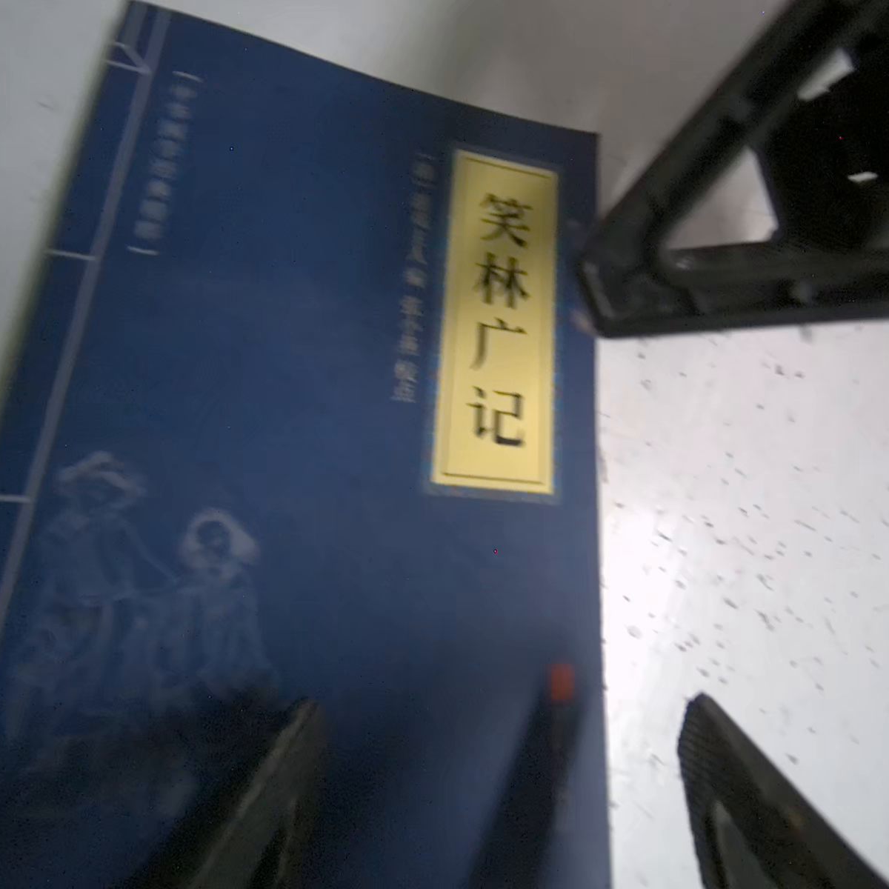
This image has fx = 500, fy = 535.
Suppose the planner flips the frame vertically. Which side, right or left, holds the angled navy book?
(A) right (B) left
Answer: (B) left
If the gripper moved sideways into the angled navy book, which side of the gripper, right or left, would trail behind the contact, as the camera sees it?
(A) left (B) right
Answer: (B) right
